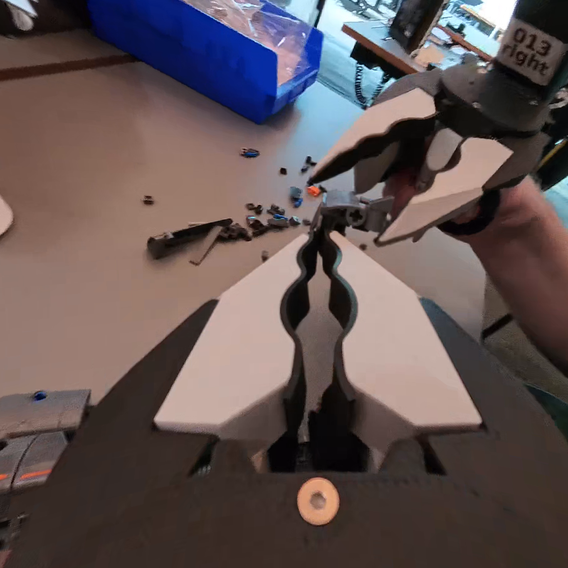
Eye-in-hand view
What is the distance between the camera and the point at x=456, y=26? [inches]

approx. 84 inches

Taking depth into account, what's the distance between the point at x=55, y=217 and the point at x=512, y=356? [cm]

approx. 168 centimetres

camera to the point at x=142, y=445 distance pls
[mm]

approx. 65 millimetres

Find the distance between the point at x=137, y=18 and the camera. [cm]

approx. 45 centimetres

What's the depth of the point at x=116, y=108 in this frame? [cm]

approx. 41 centimetres

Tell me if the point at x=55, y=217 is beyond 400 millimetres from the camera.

no

